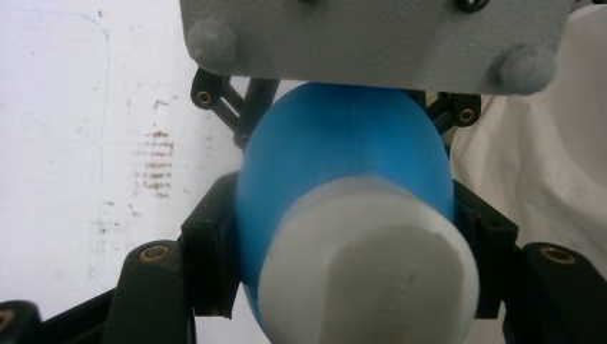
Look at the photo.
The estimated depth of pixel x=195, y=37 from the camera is 0.06 meters.
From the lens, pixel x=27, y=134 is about 0.34 meters away.
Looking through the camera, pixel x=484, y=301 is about 0.08 meters away.
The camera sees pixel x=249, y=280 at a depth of 0.08 meters.
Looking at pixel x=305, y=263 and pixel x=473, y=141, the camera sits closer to pixel x=305, y=263.
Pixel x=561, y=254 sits 0.07 meters from the camera.
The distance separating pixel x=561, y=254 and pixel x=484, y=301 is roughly 0.02 meters.
